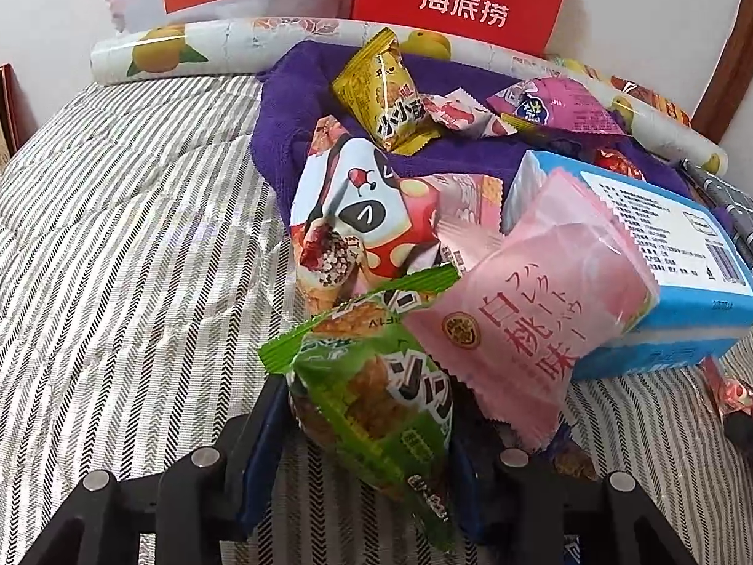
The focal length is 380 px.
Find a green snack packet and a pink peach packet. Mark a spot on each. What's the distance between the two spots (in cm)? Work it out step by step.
Green snack packet: pixel (370, 396), depth ≈ 8.2 cm
Pink peach packet: pixel (568, 282), depth ≈ 8.4 cm
Difference across the image ≈ 5.6 cm
Depth difference = 8.4 - 8.2 = 0.2 cm
Distance = √(difference across the image² + depth difference²) = √(5.6² + 0.2²) = 5.6 cm
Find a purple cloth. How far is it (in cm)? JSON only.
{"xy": [298, 96], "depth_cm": 19.2}
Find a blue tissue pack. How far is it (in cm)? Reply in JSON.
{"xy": [673, 241], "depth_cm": 12.1}
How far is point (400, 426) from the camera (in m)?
0.081
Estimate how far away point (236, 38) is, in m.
0.269
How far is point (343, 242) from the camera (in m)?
0.120
